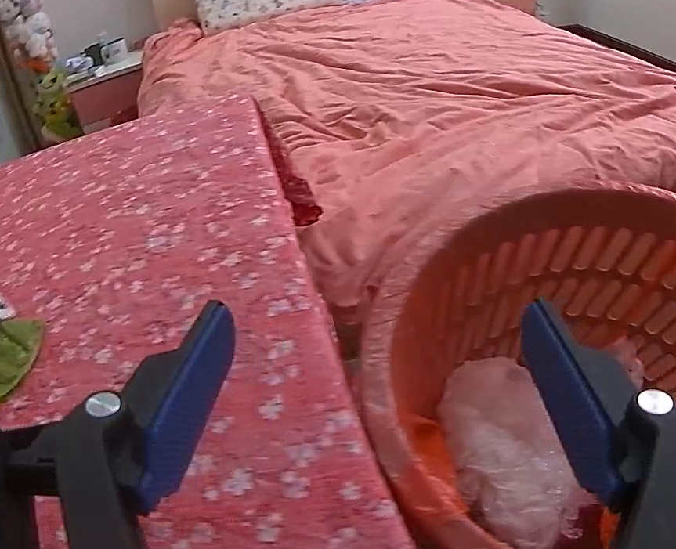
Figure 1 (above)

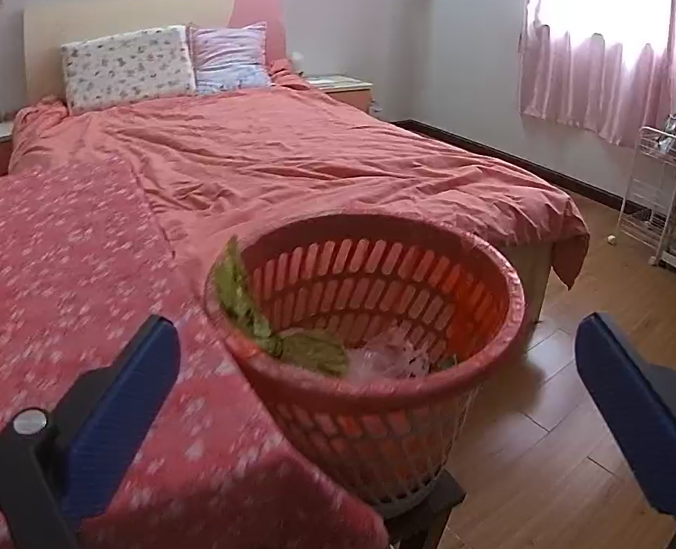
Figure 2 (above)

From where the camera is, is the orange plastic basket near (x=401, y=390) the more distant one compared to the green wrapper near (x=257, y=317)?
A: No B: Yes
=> A
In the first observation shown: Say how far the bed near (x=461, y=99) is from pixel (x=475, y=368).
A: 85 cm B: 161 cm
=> A
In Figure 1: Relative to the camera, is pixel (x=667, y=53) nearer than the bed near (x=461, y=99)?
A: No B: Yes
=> A
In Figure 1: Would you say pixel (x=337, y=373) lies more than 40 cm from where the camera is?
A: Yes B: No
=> B
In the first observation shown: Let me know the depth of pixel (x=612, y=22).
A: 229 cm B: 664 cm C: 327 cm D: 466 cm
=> A
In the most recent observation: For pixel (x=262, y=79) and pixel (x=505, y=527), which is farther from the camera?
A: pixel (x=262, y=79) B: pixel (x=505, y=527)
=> A
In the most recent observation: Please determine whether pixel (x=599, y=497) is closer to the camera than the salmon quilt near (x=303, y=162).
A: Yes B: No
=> A
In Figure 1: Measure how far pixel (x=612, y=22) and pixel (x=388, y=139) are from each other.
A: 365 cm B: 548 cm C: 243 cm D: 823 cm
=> C
